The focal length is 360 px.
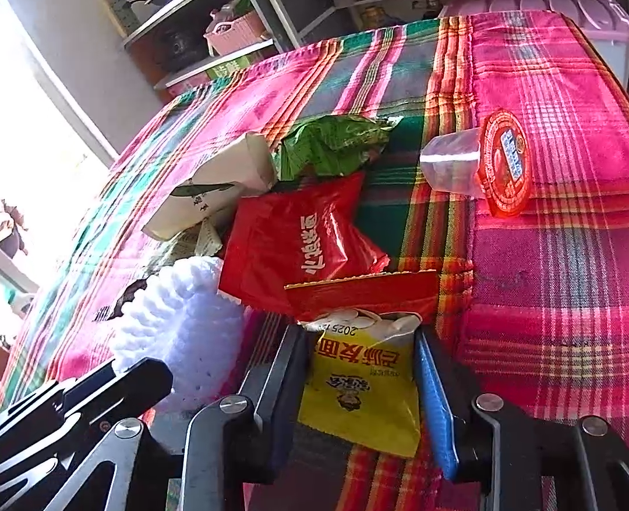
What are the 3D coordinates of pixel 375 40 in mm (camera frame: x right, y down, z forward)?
(59, -228, 328)

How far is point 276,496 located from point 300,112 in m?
0.274

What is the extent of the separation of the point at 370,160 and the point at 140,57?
1.428 meters

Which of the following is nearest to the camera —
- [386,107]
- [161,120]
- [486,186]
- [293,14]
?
[486,186]

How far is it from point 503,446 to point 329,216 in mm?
127

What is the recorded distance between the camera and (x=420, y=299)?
12.0cm

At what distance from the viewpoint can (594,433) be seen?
5.5 centimetres

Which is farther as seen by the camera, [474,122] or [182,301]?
[474,122]

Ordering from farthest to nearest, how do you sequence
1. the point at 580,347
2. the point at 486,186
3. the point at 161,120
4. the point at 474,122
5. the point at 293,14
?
the point at 293,14 → the point at 161,120 → the point at 474,122 → the point at 486,186 → the point at 580,347

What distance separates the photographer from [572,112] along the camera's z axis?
0.156m

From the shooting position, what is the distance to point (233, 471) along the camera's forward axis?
6.1 cm

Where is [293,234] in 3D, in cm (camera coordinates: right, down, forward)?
(-0.9, -0.9, 16.4)

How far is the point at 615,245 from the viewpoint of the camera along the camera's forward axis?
4.23 inches

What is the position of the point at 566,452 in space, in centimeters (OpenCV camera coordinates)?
(5.5, 4.6, 5.7)

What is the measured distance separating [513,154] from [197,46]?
1347 mm

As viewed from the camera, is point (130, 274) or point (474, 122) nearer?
point (474, 122)

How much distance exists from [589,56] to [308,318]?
0.895ft

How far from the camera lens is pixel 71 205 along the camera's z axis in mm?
2282

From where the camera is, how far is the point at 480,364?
11.2cm

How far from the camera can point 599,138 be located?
0.137 metres

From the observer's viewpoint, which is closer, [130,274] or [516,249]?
[516,249]

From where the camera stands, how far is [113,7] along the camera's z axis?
95.0cm

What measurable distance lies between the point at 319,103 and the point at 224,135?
103 millimetres
